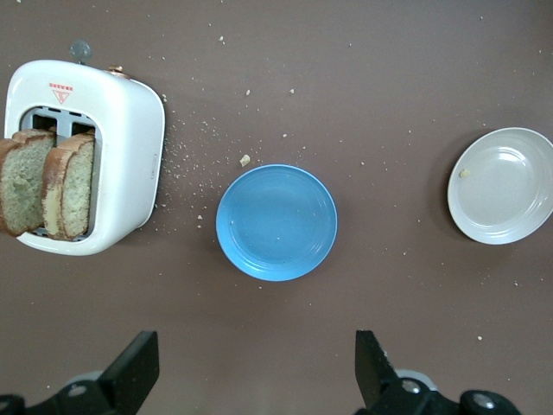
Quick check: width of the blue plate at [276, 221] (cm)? 19.9
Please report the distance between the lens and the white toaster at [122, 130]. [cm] 37.8
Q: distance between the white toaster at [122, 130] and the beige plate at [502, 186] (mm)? 598
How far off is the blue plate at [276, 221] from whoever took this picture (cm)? 57.0
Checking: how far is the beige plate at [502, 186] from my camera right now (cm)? 57.3
